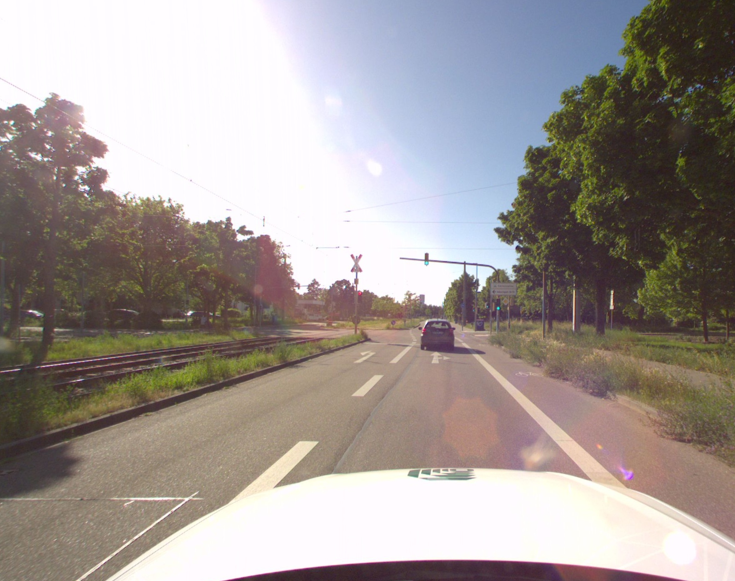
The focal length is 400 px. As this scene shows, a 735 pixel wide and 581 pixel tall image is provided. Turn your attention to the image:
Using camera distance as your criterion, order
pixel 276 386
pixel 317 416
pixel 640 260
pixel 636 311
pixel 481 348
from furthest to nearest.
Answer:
pixel 636 311
pixel 481 348
pixel 640 260
pixel 276 386
pixel 317 416

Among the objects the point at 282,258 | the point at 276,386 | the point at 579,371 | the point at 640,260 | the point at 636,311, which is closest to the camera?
the point at 579,371

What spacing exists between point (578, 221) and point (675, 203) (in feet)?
12.4

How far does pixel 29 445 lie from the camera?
534cm

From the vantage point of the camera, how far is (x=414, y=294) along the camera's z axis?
6862 cm

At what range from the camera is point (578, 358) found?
986 centimetres

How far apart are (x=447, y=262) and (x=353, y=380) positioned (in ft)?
64.1

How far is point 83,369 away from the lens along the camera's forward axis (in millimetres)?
14438

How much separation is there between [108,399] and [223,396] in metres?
1.77

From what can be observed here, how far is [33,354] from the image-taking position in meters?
14.9

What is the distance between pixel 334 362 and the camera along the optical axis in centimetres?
1409

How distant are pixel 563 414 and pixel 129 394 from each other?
7.40 metres

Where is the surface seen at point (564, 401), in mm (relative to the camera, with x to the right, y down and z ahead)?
(3622, 2011, 6790)

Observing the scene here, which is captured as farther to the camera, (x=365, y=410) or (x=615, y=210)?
(x=615, y=210)

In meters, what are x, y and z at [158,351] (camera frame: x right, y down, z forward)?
(-9.04, 2.74, 19.72)

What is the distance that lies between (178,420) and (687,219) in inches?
590

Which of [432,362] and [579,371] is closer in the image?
[579,371]

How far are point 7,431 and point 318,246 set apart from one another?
2085 cm

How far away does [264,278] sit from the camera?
6407 cm

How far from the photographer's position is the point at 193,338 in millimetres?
24719

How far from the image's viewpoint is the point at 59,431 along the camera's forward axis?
577 cm

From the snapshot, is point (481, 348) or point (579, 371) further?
point (481, 348)

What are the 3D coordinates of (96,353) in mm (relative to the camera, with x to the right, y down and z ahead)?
(-10135, 2463, 17463)
